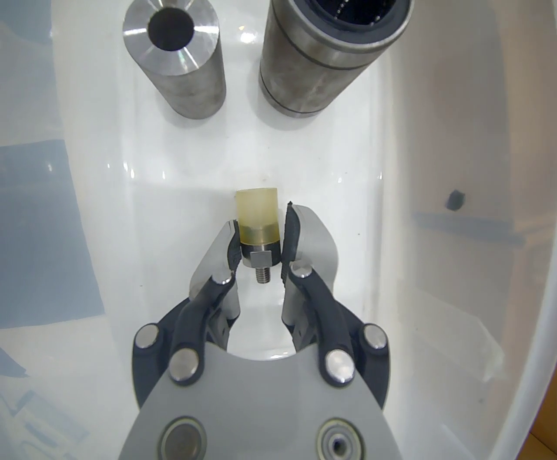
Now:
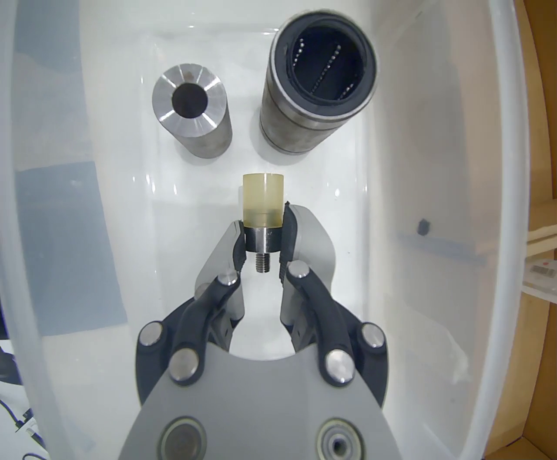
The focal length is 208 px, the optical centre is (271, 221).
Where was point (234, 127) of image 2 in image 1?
[228, 82]
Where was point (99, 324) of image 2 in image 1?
[74, 317]
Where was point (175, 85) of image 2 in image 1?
[154, 7]
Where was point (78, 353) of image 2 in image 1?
[52, 350]
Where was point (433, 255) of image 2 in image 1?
[465, 233]
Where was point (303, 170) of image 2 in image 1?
[310, 137]
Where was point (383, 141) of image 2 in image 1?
[402, 105]
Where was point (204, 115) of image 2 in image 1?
[190, 47]
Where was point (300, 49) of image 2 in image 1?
out of view
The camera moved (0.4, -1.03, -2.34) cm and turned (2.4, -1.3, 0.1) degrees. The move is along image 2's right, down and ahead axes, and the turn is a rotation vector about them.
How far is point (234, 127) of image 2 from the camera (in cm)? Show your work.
Match in image 1: (228, 82)
Lens distortion: small
With the camera's turn undone = (228, 82) rotated by (-2.4, 1.3, -0.1) degrees = (234, 95)
Shift in y = 95 - 127 = -32 px
Pixels from centre = 95 - 221 = -126 px
Depth = (focal length * move down - pixels from centre * move ahead) / shift = (208 * (-1.03) - (-126) * (-2.34)) / (-32) = (-214.24 - 294.84) / (-32) = -509.08 / (-32) = 15.9 cm
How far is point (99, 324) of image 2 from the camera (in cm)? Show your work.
Match in image 1: (74, 317)
Lens distortion: too large to triangulate
Estimated depth ~ 15.8 cm
